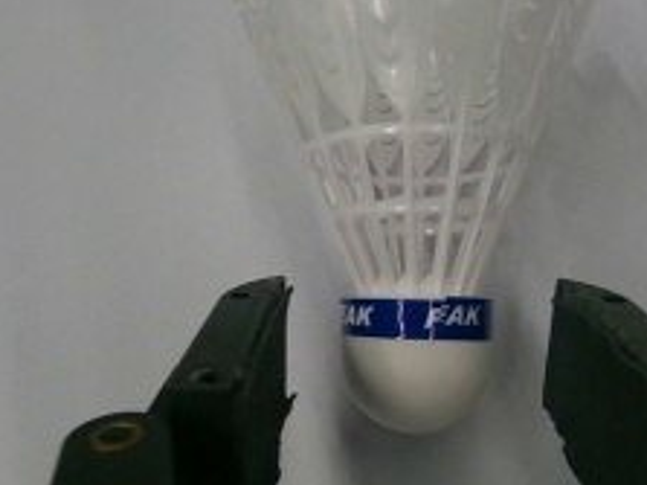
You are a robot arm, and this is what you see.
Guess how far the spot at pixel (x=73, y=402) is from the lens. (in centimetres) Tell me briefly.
Relative to the camera, the spot at pixel (x=73, y=402) sits at a depth of 13.4 centimetres.
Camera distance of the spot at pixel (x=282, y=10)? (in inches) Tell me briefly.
The spot at pixel (x=282, y=10) sits 3.3 inches from the camera.
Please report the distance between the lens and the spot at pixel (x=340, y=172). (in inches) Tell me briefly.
The z-distance from the camera to the spot at pixel (x=340, y=172) is 3.3 inches.
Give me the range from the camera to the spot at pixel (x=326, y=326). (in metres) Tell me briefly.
The spot at pixel (x=326, y=326) appears at a camera distance of 0.126 metres.
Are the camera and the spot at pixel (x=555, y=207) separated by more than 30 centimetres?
no
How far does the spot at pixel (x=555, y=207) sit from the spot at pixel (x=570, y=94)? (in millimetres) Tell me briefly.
Straight-line distance, the spot at pixel (x=570, y=94) to the spot at pixel (x=555, y=207): 26 millimetres.
